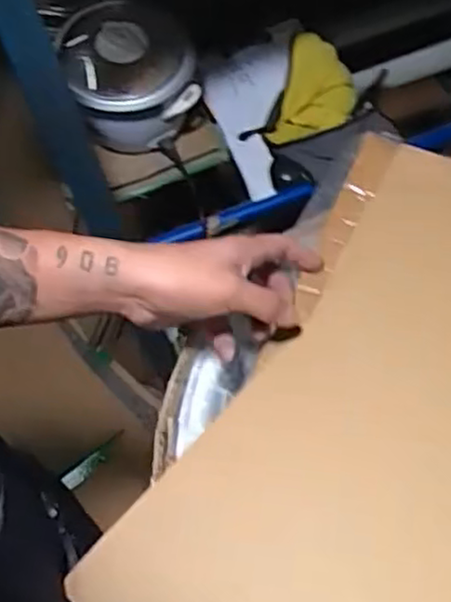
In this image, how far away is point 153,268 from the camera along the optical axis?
1.537ft

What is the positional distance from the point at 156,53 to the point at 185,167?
19.5 cm

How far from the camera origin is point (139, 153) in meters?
1.137

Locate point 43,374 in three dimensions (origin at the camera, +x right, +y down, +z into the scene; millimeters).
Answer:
(-449, 182, 1759)

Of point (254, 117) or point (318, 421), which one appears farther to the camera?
point (254, 117)

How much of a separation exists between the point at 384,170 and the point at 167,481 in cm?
33.0

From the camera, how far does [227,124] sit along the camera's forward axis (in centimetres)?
117.5

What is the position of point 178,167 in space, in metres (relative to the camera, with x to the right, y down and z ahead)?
(-0.076, -0.221, 1.130)

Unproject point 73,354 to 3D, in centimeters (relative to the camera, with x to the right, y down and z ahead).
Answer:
(-38.1, 13.6, 178.7)

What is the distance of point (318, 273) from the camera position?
57.2 cm

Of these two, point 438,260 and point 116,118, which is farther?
point 116,118

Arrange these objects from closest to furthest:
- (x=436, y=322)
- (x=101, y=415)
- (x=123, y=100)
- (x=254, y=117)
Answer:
(x=436, y=322), (x=123, y=100), (x=254, y=117), (x=101, y=415)

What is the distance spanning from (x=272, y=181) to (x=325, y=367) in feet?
1.957

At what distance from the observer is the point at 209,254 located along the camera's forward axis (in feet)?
1.585

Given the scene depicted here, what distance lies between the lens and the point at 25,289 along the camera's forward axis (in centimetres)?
48.2

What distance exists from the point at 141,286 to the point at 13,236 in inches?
3.74

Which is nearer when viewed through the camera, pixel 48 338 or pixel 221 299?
pixel 221 299

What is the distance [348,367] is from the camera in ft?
1.909

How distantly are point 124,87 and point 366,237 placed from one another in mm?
550

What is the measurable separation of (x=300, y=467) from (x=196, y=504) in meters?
0.091

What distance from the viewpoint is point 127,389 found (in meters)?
1.756

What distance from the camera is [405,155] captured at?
605 millimetres

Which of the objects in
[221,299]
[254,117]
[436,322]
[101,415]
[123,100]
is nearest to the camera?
[221,299]
